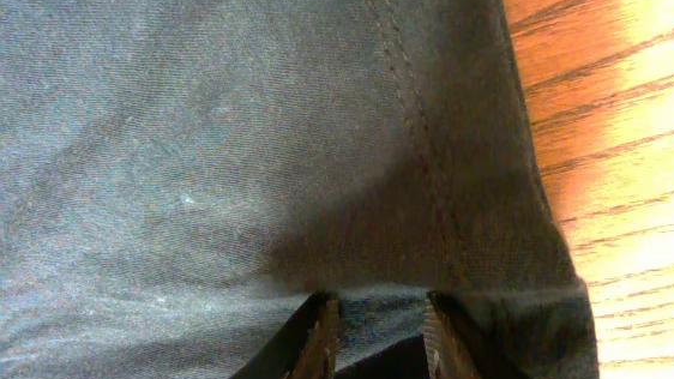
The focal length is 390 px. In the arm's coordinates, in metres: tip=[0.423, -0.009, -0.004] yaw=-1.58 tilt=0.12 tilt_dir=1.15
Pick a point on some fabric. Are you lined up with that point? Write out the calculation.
Fabric: at (268, 145)
Spot straight below the gripper: (380, 304)
Offset right in the picture ≈ -0.025 m
Offset up in the picture ≈ 0.040 m
Picture right, in the arm's axes = (cos(yaw), sin(yaw)) = (cos(-1.58), sin(-1.58)) = (-0.009, -1.000)
Picture up, in the arm's axes = (-sin(yaw), cos(yaw)) = (1.000, -0.009)
Move = offset right * picture right + offset up * picture up = -0.025 * (-0.009, -1.000) + 0.040 * (1.000, -0.009) = (0.040, 0.025) m
Goal = tip + move = (0.423, -0.009) + (0.040, 0.025) = (0.463, 0.016) m
Length of the move = sqrt(0.040^2 + 0.025^2) = 0.047 m
Lined up (within 0.02 m)? 0.047 >= 0.02, so no
